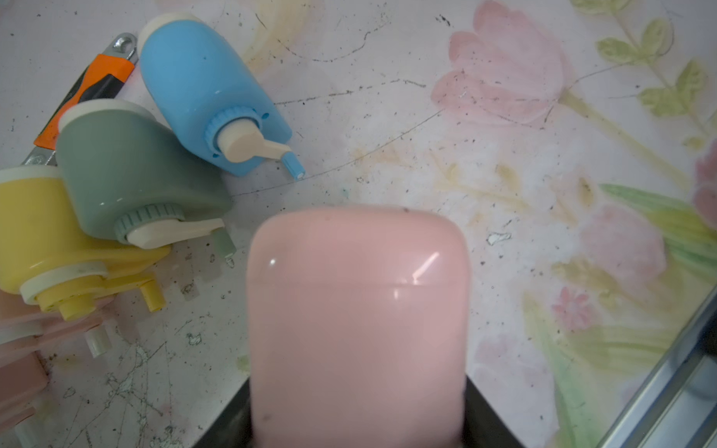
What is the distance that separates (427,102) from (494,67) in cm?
6.1

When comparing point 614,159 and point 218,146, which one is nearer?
point 218,146

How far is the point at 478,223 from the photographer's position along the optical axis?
0.204 m

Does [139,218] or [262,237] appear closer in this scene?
[262,237]

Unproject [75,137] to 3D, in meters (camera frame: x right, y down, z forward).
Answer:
(-0.155, -0.044, 0.140)

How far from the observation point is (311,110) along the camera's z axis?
220 millimetres

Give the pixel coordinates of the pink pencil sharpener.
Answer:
(356, 314)

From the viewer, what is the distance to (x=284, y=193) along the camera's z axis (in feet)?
0.710

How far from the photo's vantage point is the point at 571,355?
19.3 cm

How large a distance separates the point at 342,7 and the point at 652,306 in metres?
0.329

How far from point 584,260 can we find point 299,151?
0.773 ft

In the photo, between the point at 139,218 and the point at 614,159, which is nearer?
the point at 139,218

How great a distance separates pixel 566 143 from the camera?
8.06 inches

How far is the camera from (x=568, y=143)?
0.671 ft

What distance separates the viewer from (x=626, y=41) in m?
0.208

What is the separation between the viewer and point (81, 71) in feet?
0.784

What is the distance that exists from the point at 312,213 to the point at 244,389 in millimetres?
45

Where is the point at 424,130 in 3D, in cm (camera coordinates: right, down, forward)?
(5.4, -7.2, 21.3)
